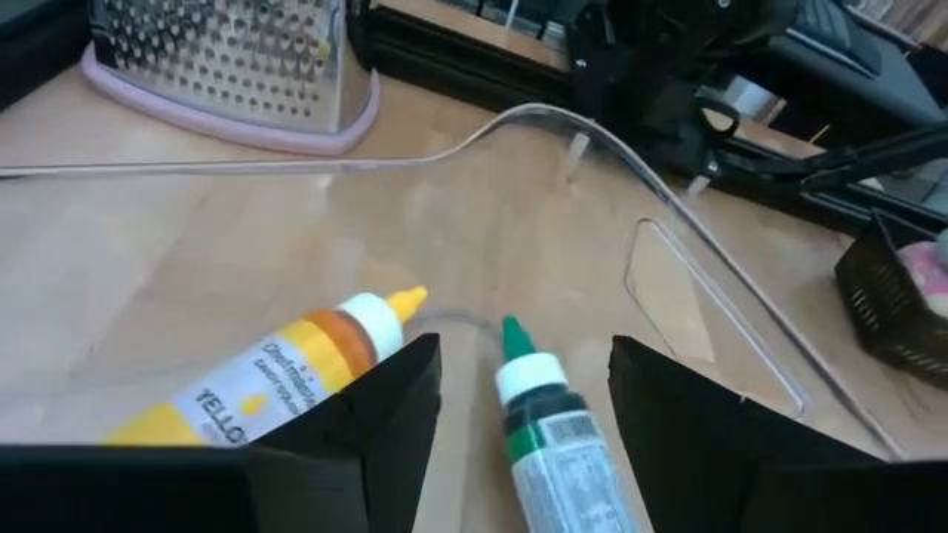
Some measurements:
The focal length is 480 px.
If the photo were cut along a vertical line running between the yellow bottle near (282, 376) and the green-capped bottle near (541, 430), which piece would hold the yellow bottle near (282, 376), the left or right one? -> left
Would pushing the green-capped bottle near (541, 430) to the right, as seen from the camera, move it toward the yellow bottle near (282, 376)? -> no
